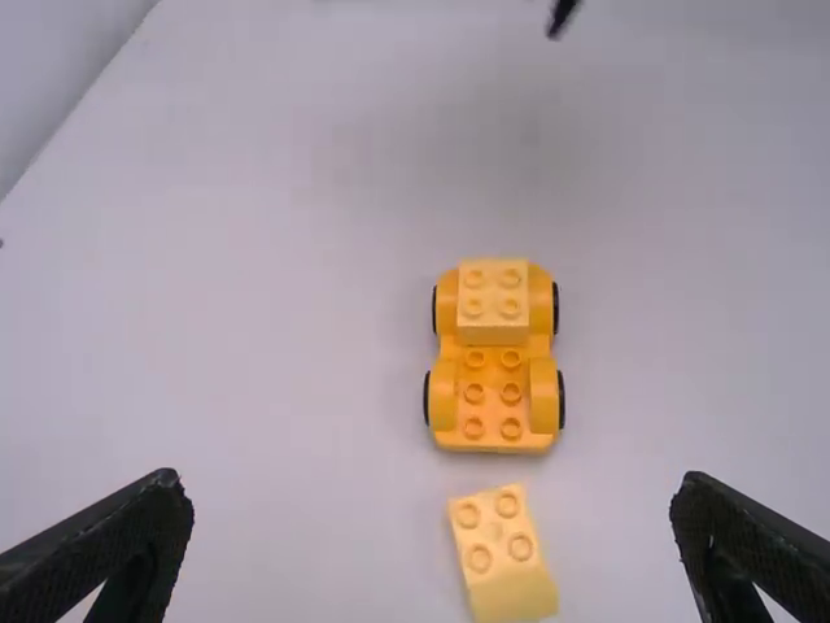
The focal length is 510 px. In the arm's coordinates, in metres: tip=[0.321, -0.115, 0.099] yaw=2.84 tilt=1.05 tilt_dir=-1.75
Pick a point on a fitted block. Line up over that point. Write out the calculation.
Fitted block: at (493, 301)
Where the gripper would land: (496, 573)
Error right in the image ≈ 0.010 m
Error up in the image ≈ 0.107 m
Image right, in the arm's axes = (cos(yaw), sin(yaw)) = (cos(2.84), sin(2.84)) = (-0.955, 0.297)
Image up, in the arm's axes = (-sin(yaw), cos(yaw)) = (-0.297, -0.955)
Move = error right × image right + error up × image up = 0.010 × (-0.955, 0.297) + 0.107 × (-0.297, -0.955) = (-0.041, -0.099) m
New position = tip + move = (0.321, -0.115) + (-0.041, -0.099) = (0.280, -0.214) m
Length of the move = √((-0.041)² + (-0.099)²) = 0.107 m
Lined up before moving (within 0.02 m)? 0.107 ≥ 0.02, so no
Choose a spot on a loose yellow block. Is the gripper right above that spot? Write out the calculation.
Loose yellow block: at (503, 552)
Where the gripper would land: (496, 573)
Error right in the image ≈ 0.003 m
Error up in the image ≈ 0.006 m
Image right, in the arm's axes = (cos(yaw), sin(yaw)) = (cos(2.84), sin(2.84)) = (-0.955, 0.297)
Image up, in the arm's axes = (-sin(yaw), cos(yaw)) = (-0.297, -0.955)
Move = error right × image right + error up × image up = 0.003 × (-0.955, 0.297) + 0.006 × (-0.297, -0.955) = (-0.005, -0.005) m
New position = tip + move = (0.321, -0.115) + (-0.005, -0.005) = (0.316, -0.120) m
Length of the move = √((-0.005)² + (-0.005)²) = 0.007 m
Lined up (within 0.02 m)? 0.007 < 0.02, so yes
